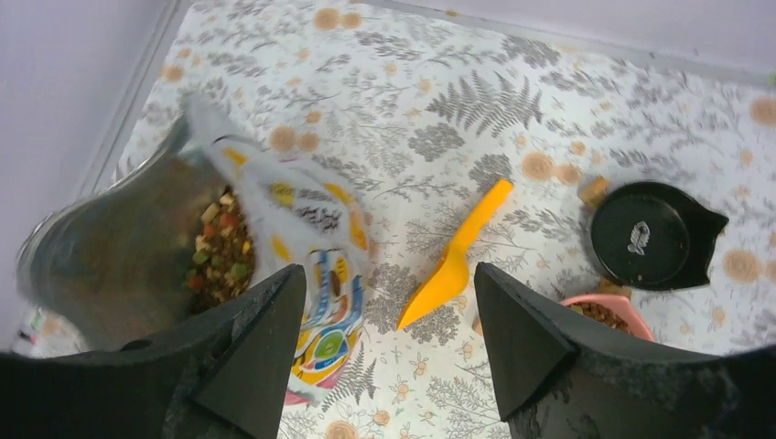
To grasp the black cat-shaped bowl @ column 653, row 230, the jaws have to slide right.
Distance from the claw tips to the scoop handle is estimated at 37 cm.
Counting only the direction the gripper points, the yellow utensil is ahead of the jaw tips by 16 cm.
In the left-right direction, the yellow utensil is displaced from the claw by 6 cm to the right.
